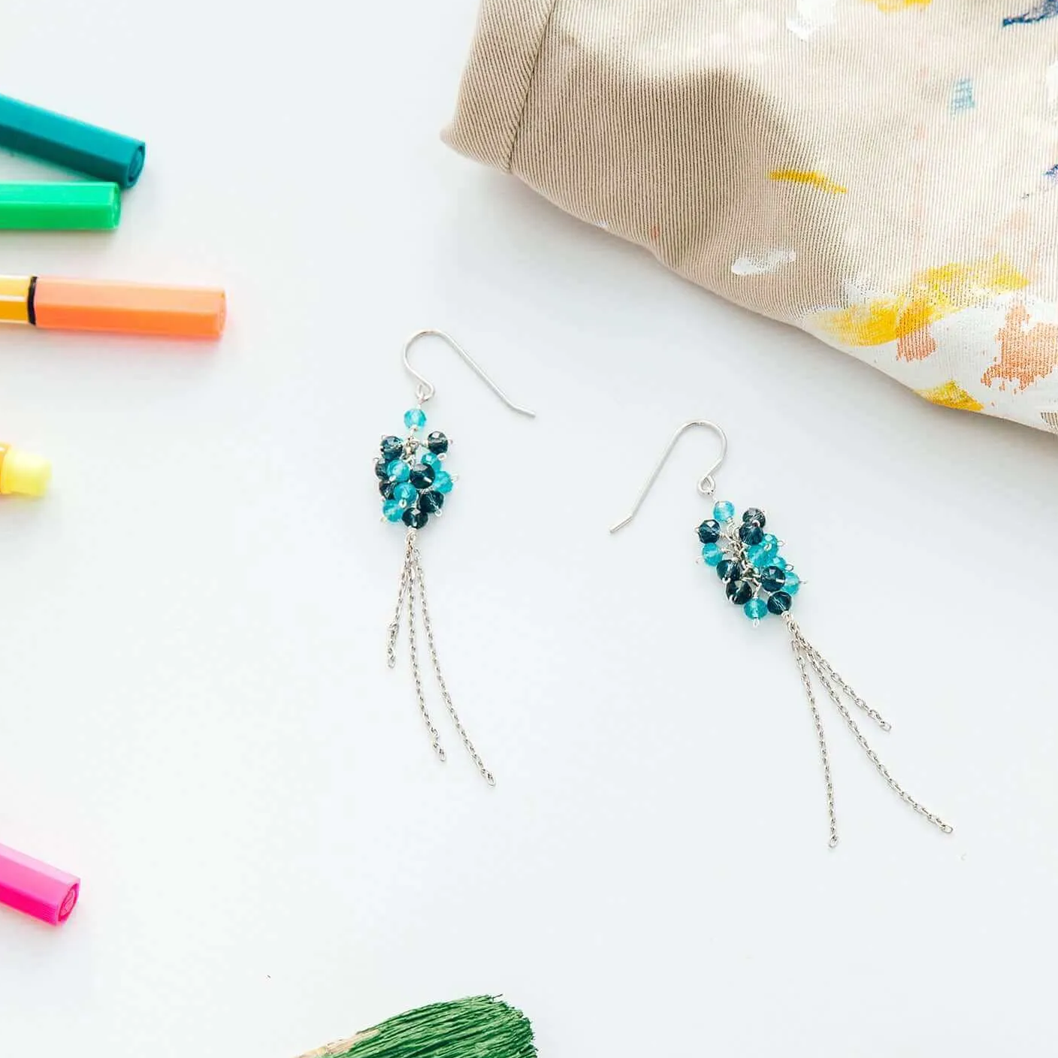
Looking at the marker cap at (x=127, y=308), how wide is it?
9 millimetres.
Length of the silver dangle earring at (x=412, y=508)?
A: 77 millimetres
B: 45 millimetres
A: 77 millimetres
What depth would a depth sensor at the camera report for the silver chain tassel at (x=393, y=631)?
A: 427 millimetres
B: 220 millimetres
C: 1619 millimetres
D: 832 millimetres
A: 427 millimetres
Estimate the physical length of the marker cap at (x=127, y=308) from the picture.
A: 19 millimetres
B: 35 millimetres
B: 35 millimetres
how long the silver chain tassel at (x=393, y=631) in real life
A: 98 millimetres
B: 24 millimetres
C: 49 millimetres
C: 49 millimetres
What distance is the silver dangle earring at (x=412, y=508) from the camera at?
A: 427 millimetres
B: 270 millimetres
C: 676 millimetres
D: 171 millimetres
A: 427 millimetres
